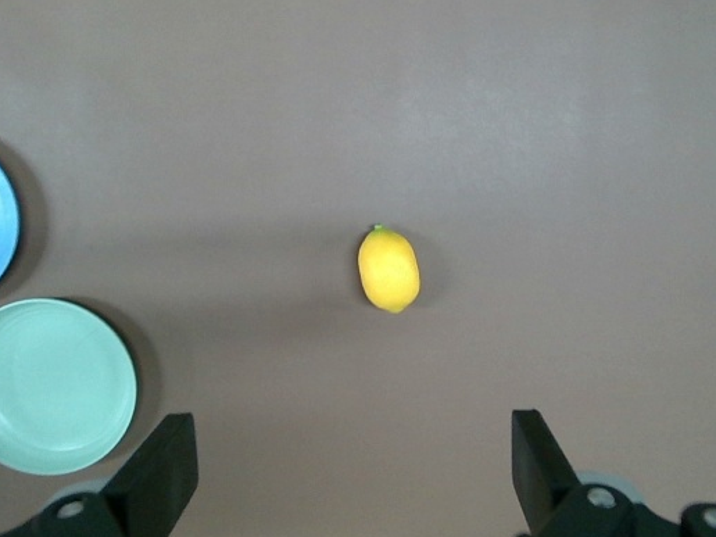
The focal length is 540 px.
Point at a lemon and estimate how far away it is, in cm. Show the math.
Location: (389, 265)
Edges: (380, 225), (397, 313)
Size in pixels = sqrt((397 - 380)^2 + (313 - 225)^2) = 90 px
Actual size: about 9.1 cm
Distance from the camera = focal length * actual size / size in pixels = 540 * 9.1 / 90 = 54.6 cm
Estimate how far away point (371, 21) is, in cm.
56.5
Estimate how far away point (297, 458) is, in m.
0.616
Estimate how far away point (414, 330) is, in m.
0.600
